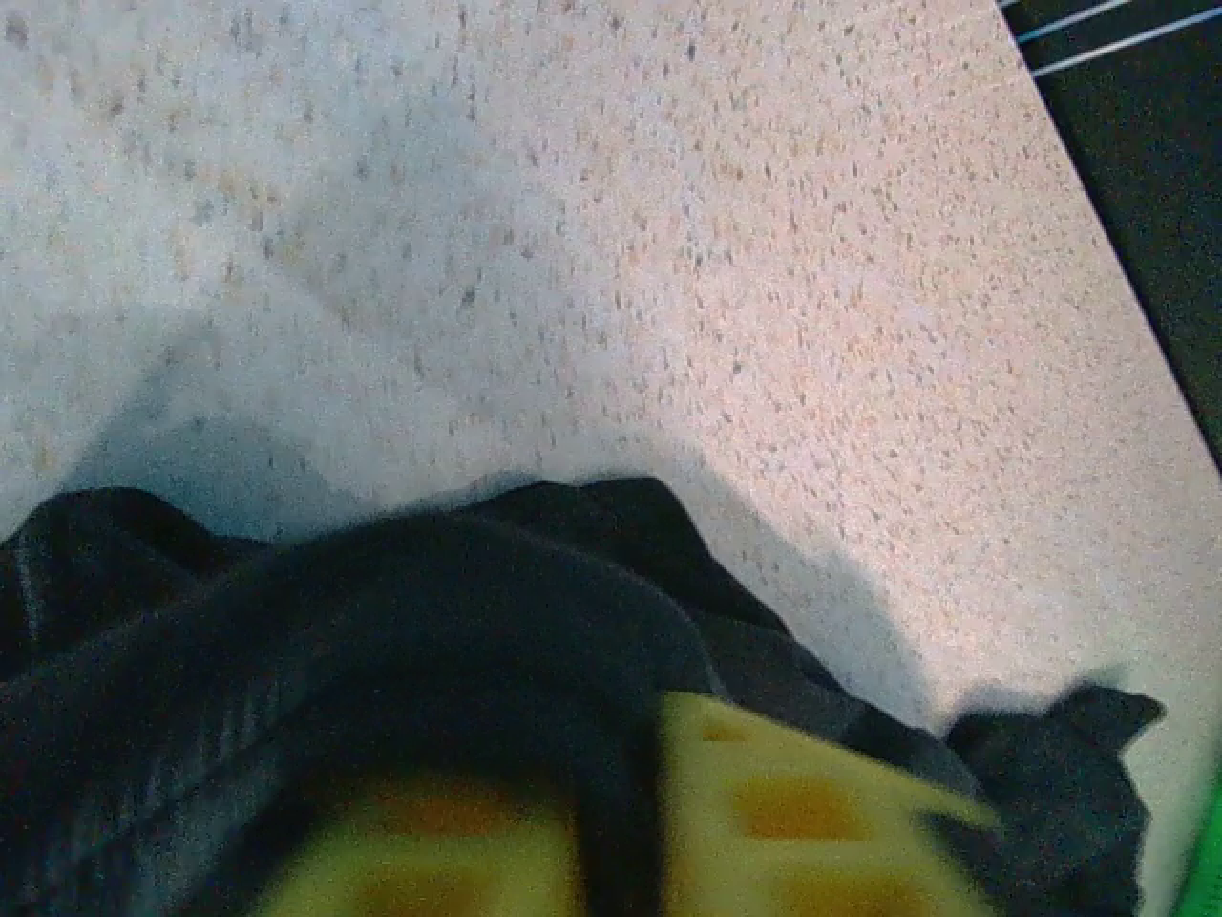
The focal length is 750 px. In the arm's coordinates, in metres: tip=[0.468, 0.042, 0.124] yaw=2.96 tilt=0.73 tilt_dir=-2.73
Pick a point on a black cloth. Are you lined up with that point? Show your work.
Black cloth: at (382, 650)
Spot straight below the gripper: (359, 564)
Gap right in the picture ≈ -0.027 m (as if seen from straight overhead; perspective puts the point's pixel right of the landing spot)
Gap up in the picture ≈ 0.013 m (as if seen from straight overhead; perspective puts the point's pixel below the landing spot)
Picture right, in the arm's axes = (cos(yaw), sin(yaw)) = (cos(2.96), sin(2.96)) = (-0.984, 0.181)
Picture up, in the arm's axes = (-sin(yaw), cos(yaw)) = (-0.181, -0.984)
Move = gap right · picture right + gap up · picture up = -0.027 · (-0.984, 0.181) + 0.013 · (-0.181, -0.984) = (0.024, -0.018) m
New position = tip + move = (0.468, 0.042) + (0.024, -0.018) = (0.492, 0.024) m
Length of the move = √(0.024² + (-0.018)²) = 0.030 m
Lined up (within 0.02 m)? 0.030 ≥ 0.02, so no
